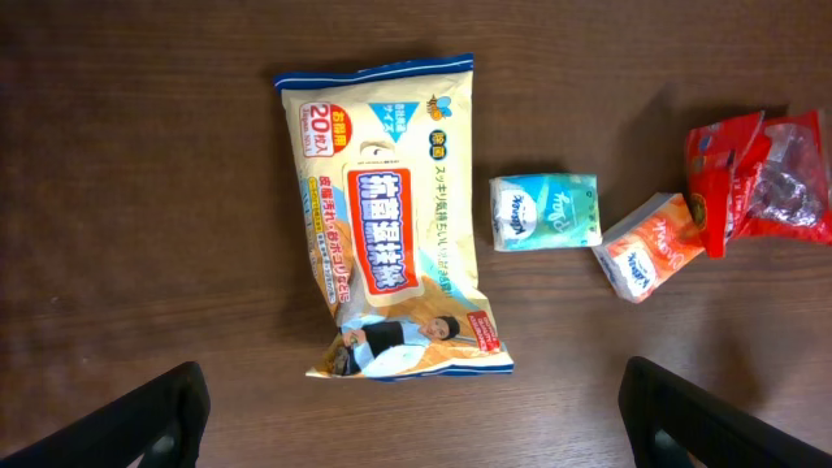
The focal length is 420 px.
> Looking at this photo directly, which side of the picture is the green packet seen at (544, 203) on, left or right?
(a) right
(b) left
a
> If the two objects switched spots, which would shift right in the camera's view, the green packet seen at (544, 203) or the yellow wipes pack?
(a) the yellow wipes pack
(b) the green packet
a
